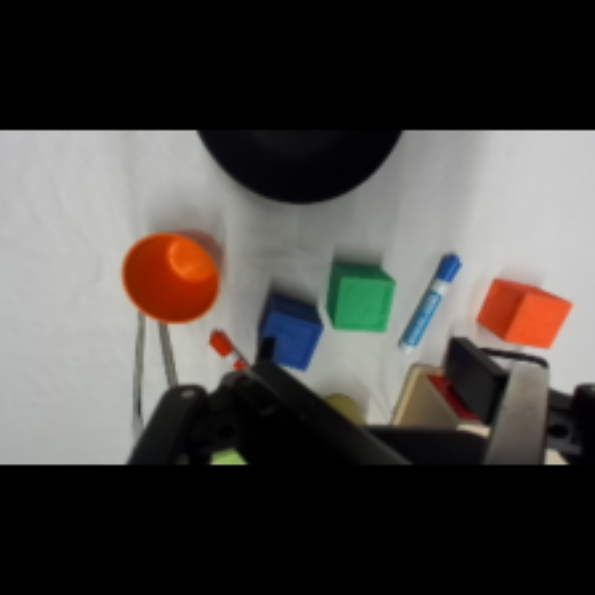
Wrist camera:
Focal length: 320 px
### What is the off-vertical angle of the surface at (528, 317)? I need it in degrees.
Roughly 88 degrees

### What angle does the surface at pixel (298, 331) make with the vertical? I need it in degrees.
Roughly 88 degrees

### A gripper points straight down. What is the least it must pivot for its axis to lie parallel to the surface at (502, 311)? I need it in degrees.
Roughly 0 degrees

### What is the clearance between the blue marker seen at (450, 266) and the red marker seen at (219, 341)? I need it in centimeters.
Roughly 18.3 cm

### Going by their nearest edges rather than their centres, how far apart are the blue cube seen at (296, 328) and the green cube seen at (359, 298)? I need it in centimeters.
Roughly 1.0 cm

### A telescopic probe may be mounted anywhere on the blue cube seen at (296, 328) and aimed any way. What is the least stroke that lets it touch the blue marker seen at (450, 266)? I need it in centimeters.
Roughly 10.7 cm

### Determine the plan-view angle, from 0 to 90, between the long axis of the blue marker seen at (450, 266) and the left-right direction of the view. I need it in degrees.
Roughly 69 degrees

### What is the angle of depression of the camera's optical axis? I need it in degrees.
Roughly 70 degrees

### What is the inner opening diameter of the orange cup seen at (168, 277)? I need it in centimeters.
Roughly 7.3 cm

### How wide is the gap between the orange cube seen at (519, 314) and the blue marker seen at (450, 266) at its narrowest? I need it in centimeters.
Roughly 4.9 cm

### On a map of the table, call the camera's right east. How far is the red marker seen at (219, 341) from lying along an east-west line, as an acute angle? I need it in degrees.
Roughly 55 degrees

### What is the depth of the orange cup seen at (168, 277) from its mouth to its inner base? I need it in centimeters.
Roughly 7.7 cm

